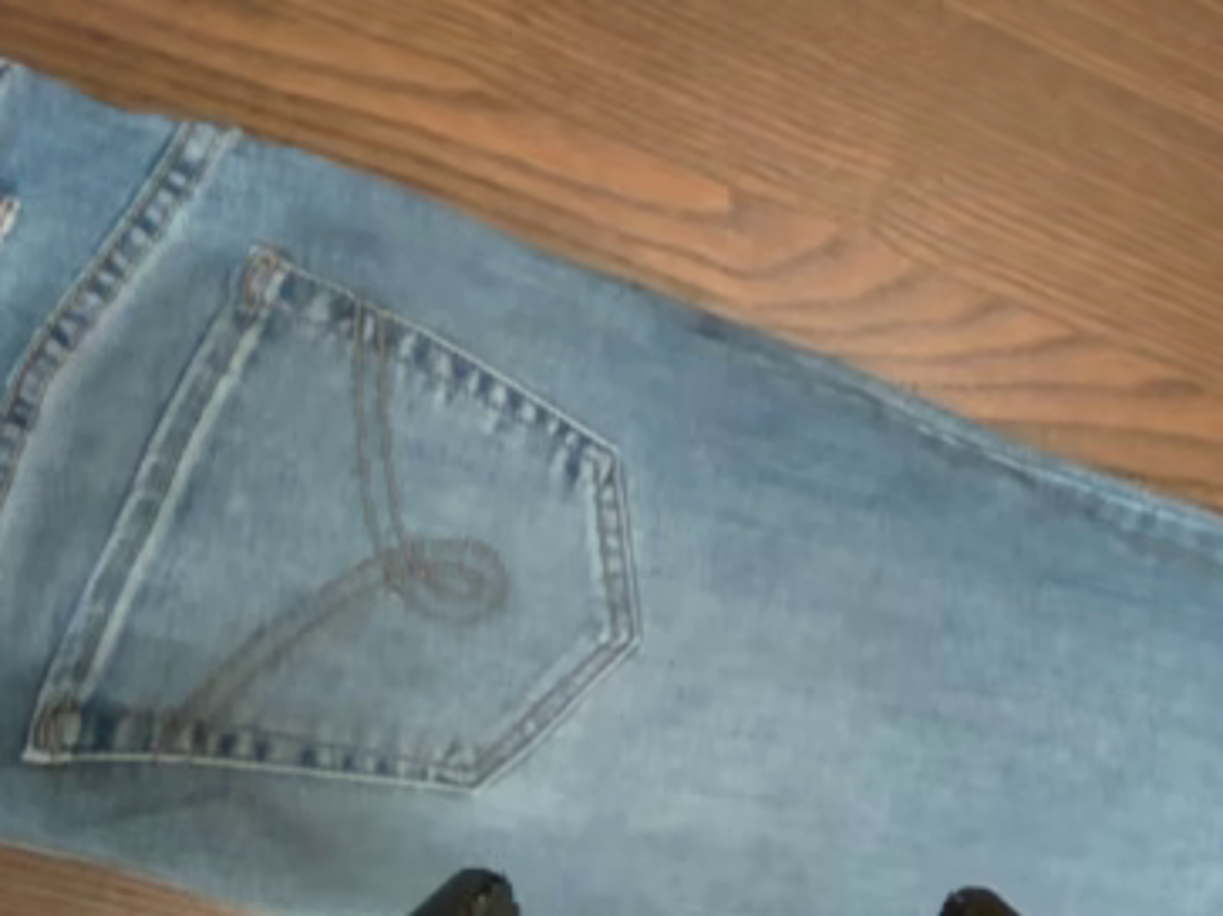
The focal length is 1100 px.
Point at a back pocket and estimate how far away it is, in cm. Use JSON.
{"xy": [358, 611], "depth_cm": 32.5}
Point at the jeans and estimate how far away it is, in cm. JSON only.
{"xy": [267, 553], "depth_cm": 31.9}
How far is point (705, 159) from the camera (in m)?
0.351
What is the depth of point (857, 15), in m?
0.364
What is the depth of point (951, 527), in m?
0.374
